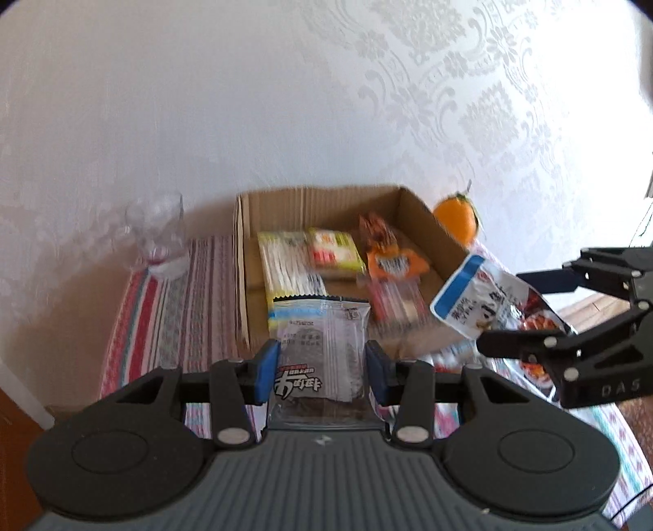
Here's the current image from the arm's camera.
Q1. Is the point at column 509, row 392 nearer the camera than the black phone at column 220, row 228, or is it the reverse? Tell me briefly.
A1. No black phone in view, so I can't say.

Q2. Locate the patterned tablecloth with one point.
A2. column 176, row 310

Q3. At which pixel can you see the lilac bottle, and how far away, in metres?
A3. I don't see a lilac bottle.

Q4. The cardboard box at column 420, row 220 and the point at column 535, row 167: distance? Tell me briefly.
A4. The distance is about 0.390 m.

